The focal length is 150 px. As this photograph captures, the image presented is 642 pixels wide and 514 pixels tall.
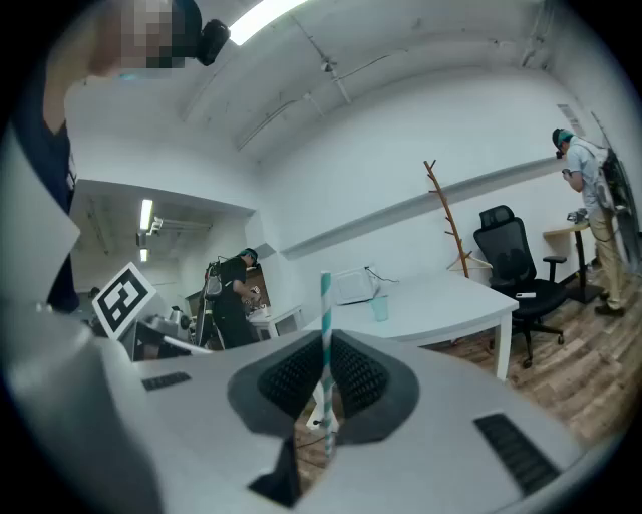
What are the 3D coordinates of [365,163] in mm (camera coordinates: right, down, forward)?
(466, -1020, 1493)

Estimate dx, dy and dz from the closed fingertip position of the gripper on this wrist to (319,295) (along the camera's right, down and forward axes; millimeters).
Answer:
(-46, 486, 1867)

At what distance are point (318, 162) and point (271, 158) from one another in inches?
38.27

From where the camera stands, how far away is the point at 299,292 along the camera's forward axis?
2137 millimetres

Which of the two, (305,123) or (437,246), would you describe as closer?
(437,246)

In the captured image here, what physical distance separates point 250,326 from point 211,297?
50.7cm

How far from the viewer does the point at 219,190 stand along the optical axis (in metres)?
1.59

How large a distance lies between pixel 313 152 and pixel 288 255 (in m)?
1.49

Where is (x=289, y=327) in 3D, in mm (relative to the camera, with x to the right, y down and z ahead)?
(-498, 1060, 2057)

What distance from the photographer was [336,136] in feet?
5.36

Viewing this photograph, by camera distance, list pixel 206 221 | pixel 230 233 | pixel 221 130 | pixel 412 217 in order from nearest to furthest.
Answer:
1. pixel 412 217
2. pixel 221 130
3. pixel 230 233
4. pixel 206 221

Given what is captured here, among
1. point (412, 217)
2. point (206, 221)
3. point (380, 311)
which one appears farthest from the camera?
point (206, 221)

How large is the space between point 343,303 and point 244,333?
3.505 ft

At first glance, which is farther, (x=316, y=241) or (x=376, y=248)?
(x=316, y=241)

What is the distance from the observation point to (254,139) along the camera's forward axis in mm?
1849

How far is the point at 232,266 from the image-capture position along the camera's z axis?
1.47 metres

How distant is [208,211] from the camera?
327.7 cm

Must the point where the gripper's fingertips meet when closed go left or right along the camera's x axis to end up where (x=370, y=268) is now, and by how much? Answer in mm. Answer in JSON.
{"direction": "right", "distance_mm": 395}

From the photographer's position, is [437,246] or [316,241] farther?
[316,241]

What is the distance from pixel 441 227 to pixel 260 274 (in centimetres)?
271.7

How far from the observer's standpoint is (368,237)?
1657 millimetres

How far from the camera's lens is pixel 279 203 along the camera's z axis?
2.08 metres

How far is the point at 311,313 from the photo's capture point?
2039 mm

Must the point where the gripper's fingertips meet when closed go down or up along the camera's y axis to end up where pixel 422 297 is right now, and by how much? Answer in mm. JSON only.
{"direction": "down", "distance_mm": 188}

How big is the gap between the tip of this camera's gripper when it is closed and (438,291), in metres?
0.95

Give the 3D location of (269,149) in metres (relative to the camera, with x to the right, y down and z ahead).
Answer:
(-0.894, -1.753, 2.119)

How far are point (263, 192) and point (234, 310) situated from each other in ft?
5.93
